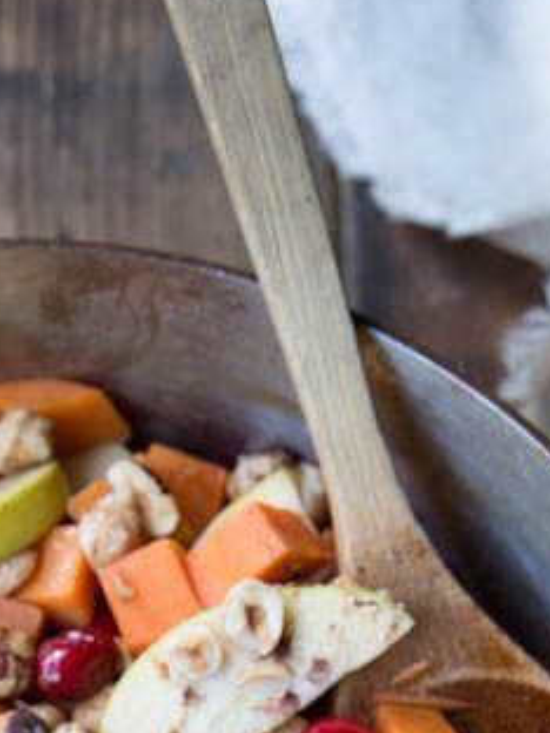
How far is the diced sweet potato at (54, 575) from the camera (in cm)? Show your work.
Endpoints: (65, 524), (64, 627)
Physical span ≈ 2.0 cm
Apparent span = √((65 - 64)² + (627 - 524)²) = 103 px
Focal length ≈ 3670 px
Distance = focal length · physical span / apparent span = 3670 · 2.0 / 103 = 71.3 cm
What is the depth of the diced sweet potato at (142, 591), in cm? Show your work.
Endpoints: (133, 550), (167, 634)
Physical span ≈ 1.7 cm
Apparent span = √((167 - 133)² + (634 - 550)²) = 91 px
Distance = focal length · physical span / apparent span = 3670 · 1.7 / 91 = 68.6 cm
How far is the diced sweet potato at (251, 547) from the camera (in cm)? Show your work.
Endpoints: (190, 575), (321, 537)
Physical span ≈ 2.6 cm
Apparent span = √((321 - 190)² + (575 - 537)²) = 136 px
Distance = focal length · physical span / apparent span = 3670 · 2.6 / 136 = 70.2 cm
